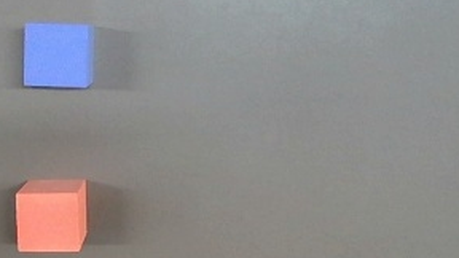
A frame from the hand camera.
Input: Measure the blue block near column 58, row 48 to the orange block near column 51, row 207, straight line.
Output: Roughly 156 mm.
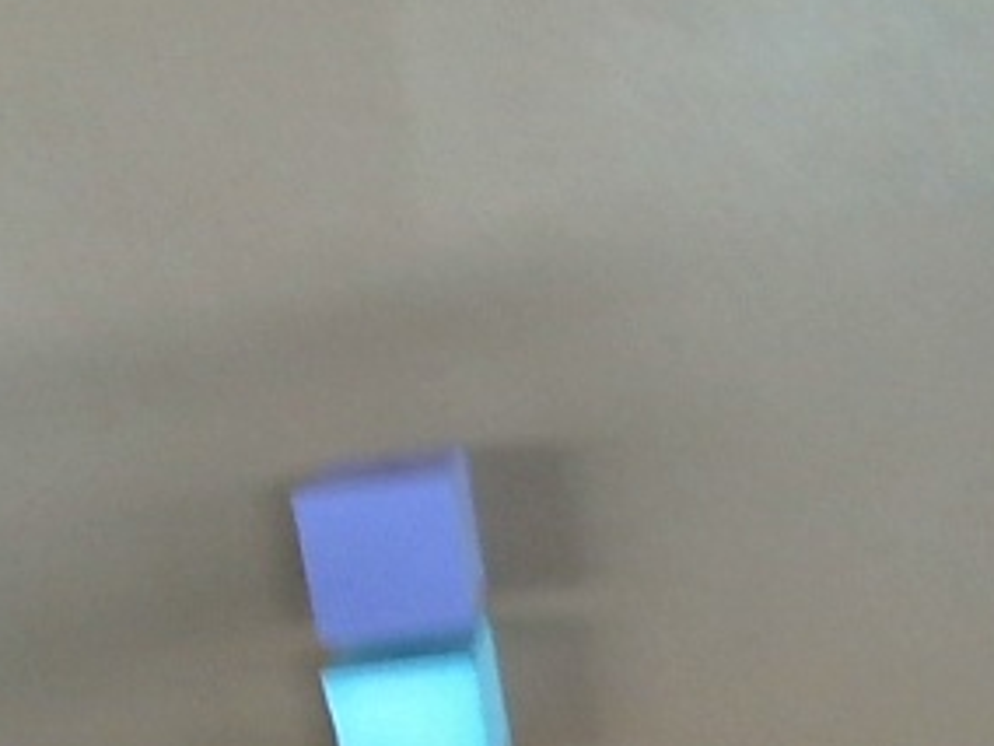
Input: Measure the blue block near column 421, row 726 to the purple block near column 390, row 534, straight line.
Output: Roughly 85 mm.
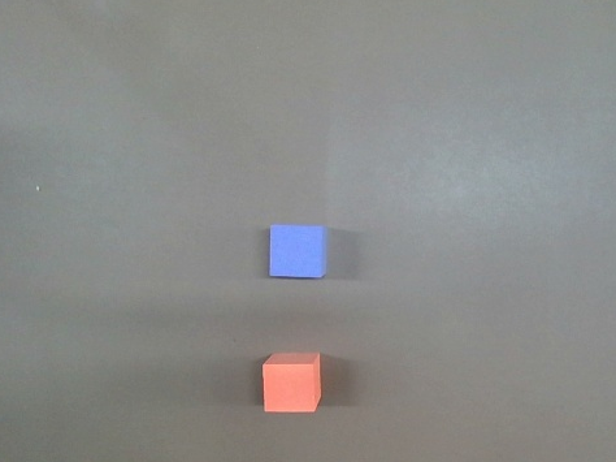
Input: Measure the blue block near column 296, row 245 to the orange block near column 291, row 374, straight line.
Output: Roughly 155 mm.
